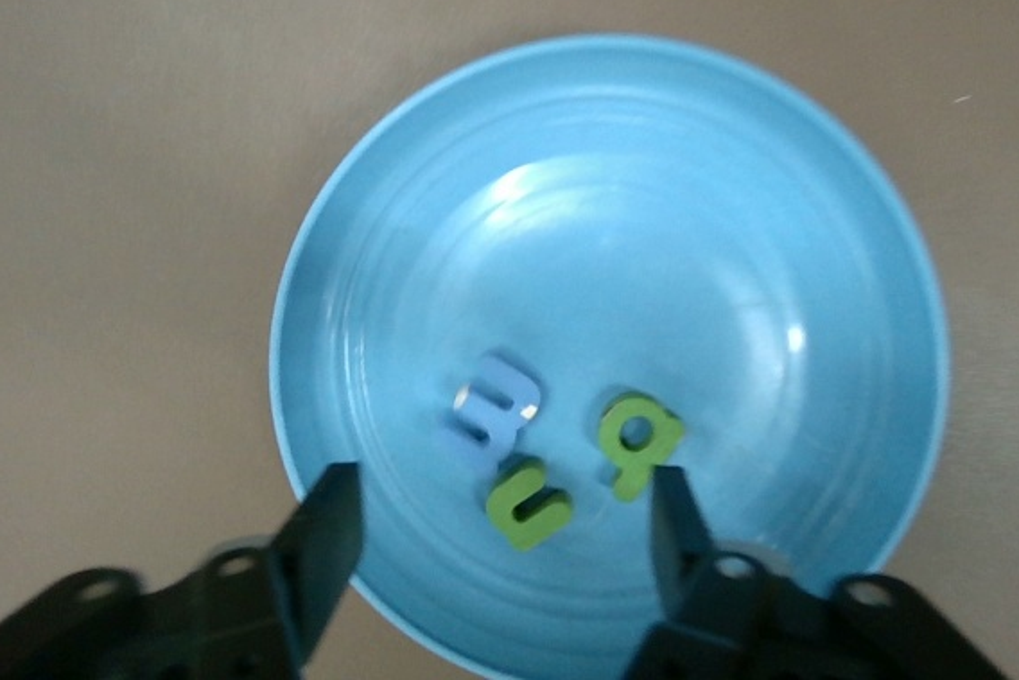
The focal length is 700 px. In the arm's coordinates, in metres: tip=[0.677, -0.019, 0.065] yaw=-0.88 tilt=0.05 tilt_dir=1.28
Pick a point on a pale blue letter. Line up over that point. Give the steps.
Pale blue letter: pixel (497, 402)
Going straight down, the gripper lands at: (520, 441)
Error right in the image ~ -0.008 m
Error up in the image ~ 0.012 m
Image right, in the arm's axes = (cos(yaw), sin(yaw)) = (cos(-0.88), sin(-0.88)) = (0.637, -0.771)
Image up, in the arm's axes = (-sin(yaw), cos(yaw)) = (0.771, 0.637)
Move = error right * image right + error up * image up = -0.008 * (0.637, -0.771) + 0.012 * (0.771, 0.637) = (0.004, 0.014) m
Goal = tip + move = (0.677, -0.019) + (0.004, 0.014) = (0.681, -0.005) m
Length of the move = sqrt(0.004**2 + 0.014**2) = 0.015 m
Lined up before moving (within 0.02 m)? 0.015 < 0.02, so yes
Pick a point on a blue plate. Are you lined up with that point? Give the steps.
Blue plate: pixel (686, 232)
Going straight down, the gripper lands at: (520, 441)
Error right in the image ~ 0.053 m
Error up in the image ~ 0.066 m
Image right, in the arm's axes = (cos(yaw), sin(yaw)) = (cos(-0.88), sin(-0.88)) = (0.637, -0.771)
Image up, in the arm's axes = (-sin(yaw), cos(yaw)) = (0.771, 0.637)
Move = error right * image right + error up * image up = 0.053 * (0.637, -0.771) + 0.066 * (0.771, 0.637) = (0.085, 0.001) m
Goal = tip + move = (0.677, -0.019) + (0.085, 0.001) = (0.762, -0.018) m
Length of the move = sqrt(0.085**2 + 0.001**2) = 0.085 m
Lined up (within 0.02 m)? 0.085 >= 0.02, so no
